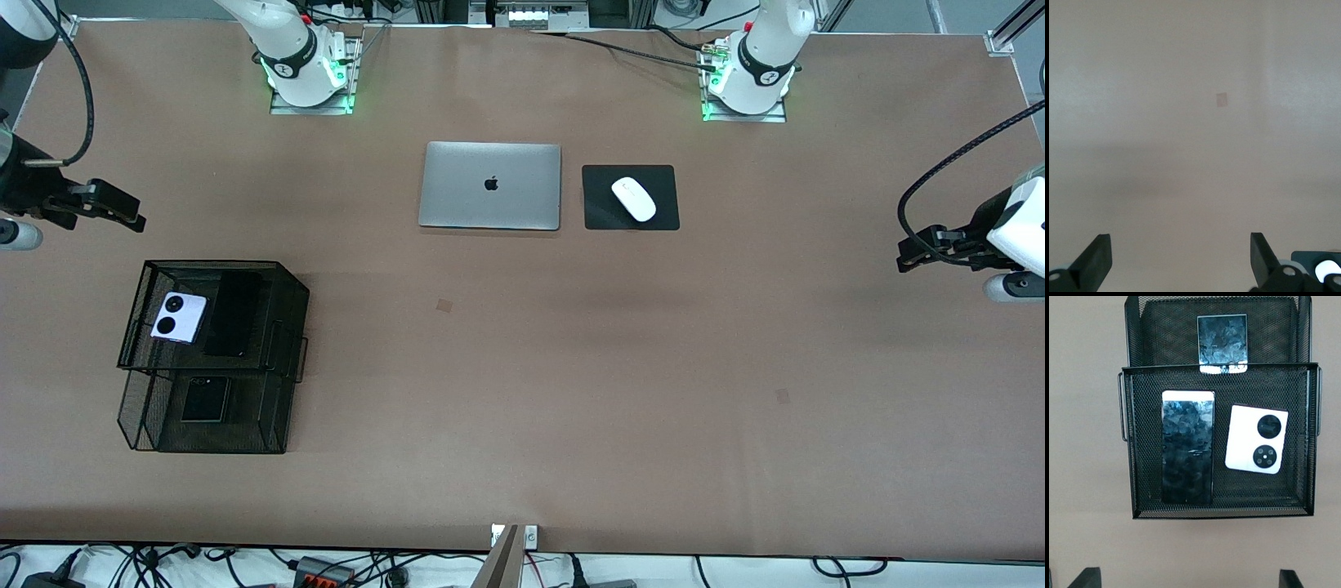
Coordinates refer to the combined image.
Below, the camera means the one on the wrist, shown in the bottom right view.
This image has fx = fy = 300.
Aligning the fingers with the long phone at pixel [1188, 447], as seen in the wrist camera, takes a vertical move of 2.1 inches up.
Lining up the fingers on the lilac flip at pixel [1256, 439] means moving them 2.8 inches right and 2.6 inches up.
The separation between the fingertips and the black flip at pixel [1222, 344] measures 14.6 inches.
The camera sees the long phone at pixel [1188, 447] at a depth of 16.5 inches.
Seen from the wrist camera, the long phone at pixel [1188, 447] is offset from the fingertips by 0.8 inches left.
